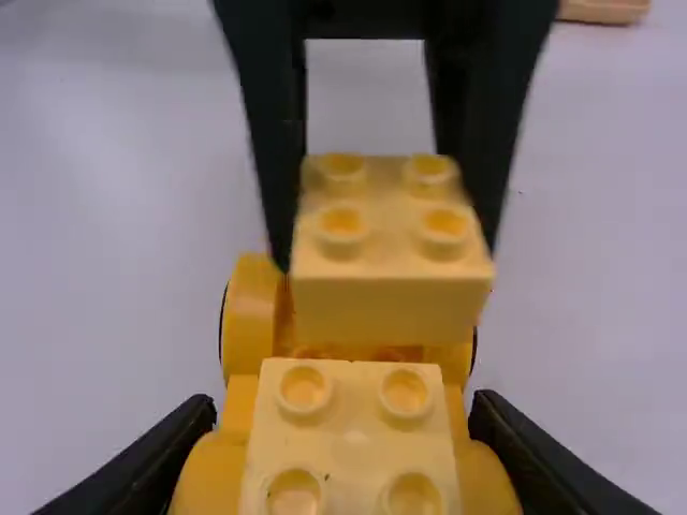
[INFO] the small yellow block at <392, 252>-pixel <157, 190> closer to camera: the small yellow block at <392, 252>
